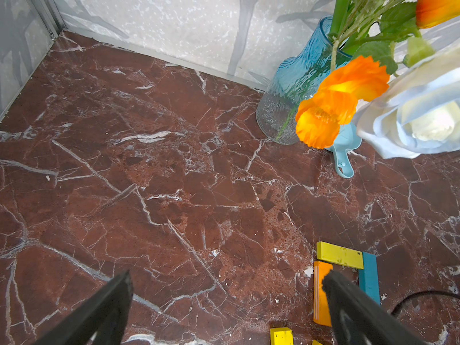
Input: Is the yellow bar seen at (339, 255) right of the gripper or left of it?
1: left
2: right
Output: 2
Input: Is the teal bar seen at (368, 276) right of the gripper or left of it?
1: right
2: left
Output: 1
Input: Along the tool's pointing axis, how far past the tip is the yellow bar seen at (339, 255)?
1: 18.9 centimeters
2: 12.5 centimeters
Output: 1
Input: If the hand keeps moving straight where it points, how far until the fingertips are level with the teal bar seen at (368, 276)?
1: 17.1 centimeters
2: 6.4 centimeters
3: 10.5 centimeters
Output: 1
